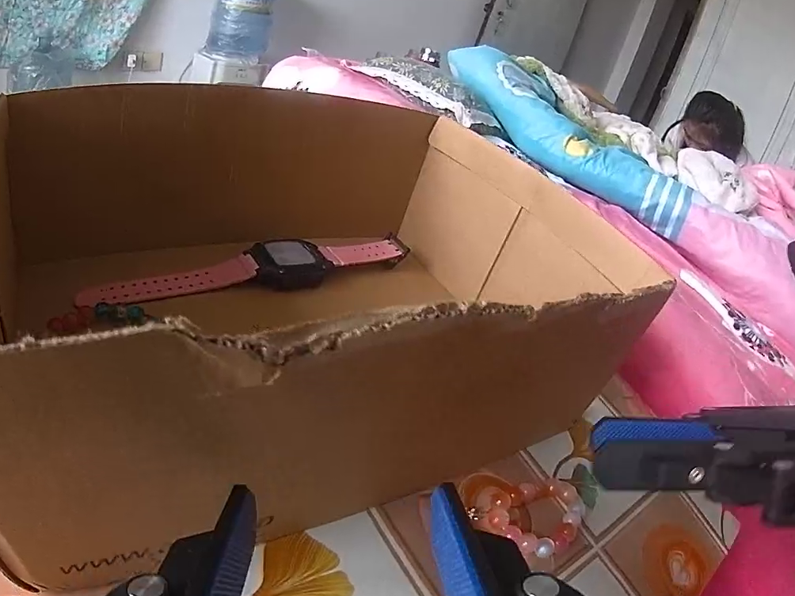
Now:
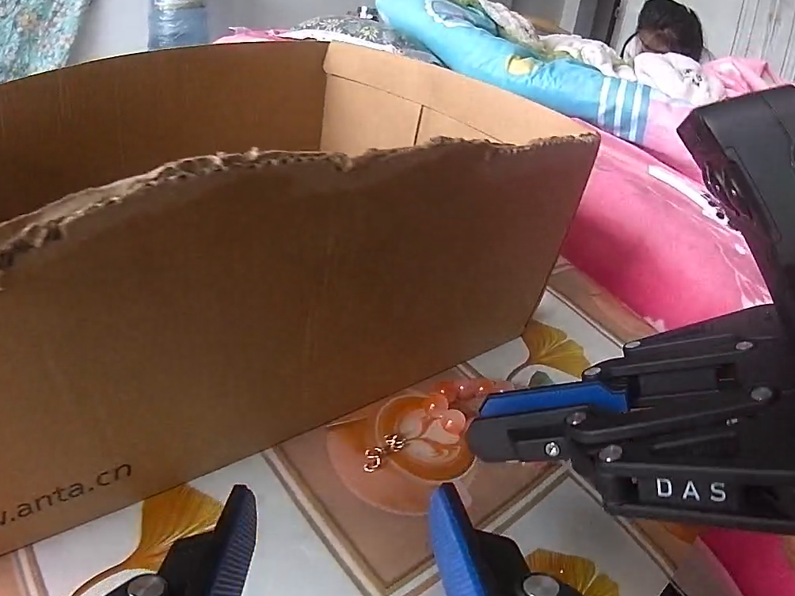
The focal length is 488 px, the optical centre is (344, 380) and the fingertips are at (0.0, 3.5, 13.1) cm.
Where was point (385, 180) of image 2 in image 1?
[545, 324]
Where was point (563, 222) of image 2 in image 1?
[628, 345]
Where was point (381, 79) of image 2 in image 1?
[485, 169]
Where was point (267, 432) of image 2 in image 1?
[379, 496]
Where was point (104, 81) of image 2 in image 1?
[232, 110]
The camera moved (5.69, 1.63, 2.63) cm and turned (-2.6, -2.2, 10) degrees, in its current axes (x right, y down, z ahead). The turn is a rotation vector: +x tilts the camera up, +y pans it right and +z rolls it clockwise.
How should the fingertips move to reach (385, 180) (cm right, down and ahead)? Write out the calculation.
In image 1: (545, 324)
Lens distortion: too large to triangulate
Depth ≈ 12.3 cm
Right of the camera ≈ 1.1 cm
Down from the camera ≈ -5.4 cm
From the fingertips = (right, down, depth) - fingertips = (1.1, -5.4, 12.3) - (0.0, 3.5, 13.1) = (1.1, -8.9, -0.8) cm
Between the fingers? no
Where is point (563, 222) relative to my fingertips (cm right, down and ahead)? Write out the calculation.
In image 1: (628, 345)
Lens distortion: too large to triangulate
Depth ≈ 19.5 cm
Right of the camera ≈ 9.8 cm
Down from the camera ≈ -7.1 cm
From the fingertips = (right, down, depth) - fingertips = (9.8, -7.1, 19.5) - (0.0, 3.5, 13.1) = (9.8, -10.6, 6.4) cm
Between the fingers? no
